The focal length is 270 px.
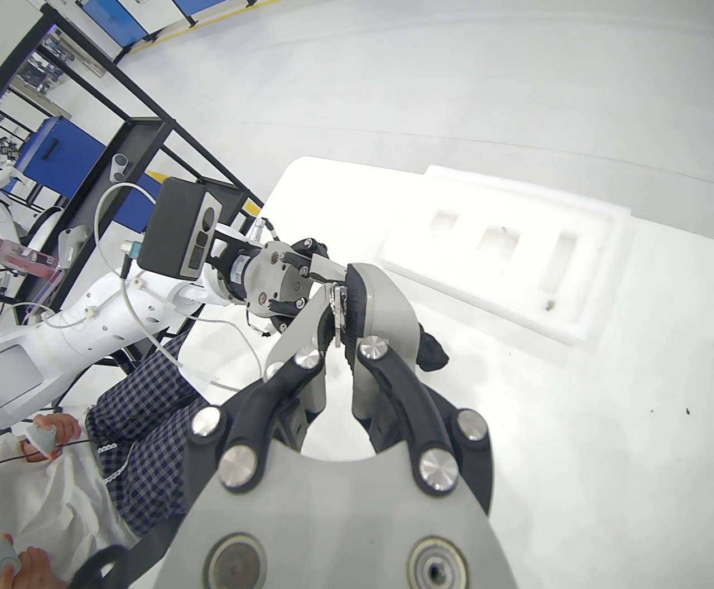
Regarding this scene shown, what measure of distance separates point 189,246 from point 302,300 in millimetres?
93

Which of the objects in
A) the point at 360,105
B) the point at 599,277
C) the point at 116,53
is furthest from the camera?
the point at 116,53

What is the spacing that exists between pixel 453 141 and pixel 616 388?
4.147 feet

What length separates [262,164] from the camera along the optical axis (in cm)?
171.0

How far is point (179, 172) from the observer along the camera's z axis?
80.23 inches

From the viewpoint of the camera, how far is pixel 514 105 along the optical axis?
1208 millimetres

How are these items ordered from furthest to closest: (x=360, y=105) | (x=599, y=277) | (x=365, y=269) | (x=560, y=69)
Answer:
(x=360, y=105) → (x=560, y=69) → (x=599, y=277) → (x=365, y=269)

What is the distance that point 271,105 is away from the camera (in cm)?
191.8

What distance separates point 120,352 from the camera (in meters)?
0.78

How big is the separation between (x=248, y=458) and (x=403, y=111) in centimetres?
172.8

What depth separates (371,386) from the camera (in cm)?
8.6

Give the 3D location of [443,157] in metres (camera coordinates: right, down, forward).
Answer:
(0.455, -0.599, 1.253)

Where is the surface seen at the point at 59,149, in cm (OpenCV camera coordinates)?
(-160.2, -74.1, 134.6)

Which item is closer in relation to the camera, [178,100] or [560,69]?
[560,69]

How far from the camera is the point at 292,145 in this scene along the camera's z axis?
166.8 centimetres

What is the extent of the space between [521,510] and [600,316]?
27.9 cm

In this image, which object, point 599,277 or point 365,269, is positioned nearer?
point 365,269

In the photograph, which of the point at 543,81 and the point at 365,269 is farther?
the point at 543,81

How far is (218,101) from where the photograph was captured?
2.26 metres

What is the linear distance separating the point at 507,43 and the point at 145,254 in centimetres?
201.5

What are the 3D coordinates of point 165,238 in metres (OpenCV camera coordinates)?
(-0.126, -0.030, 0.181)

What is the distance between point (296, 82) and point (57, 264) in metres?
1.90

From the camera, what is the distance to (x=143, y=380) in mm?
682
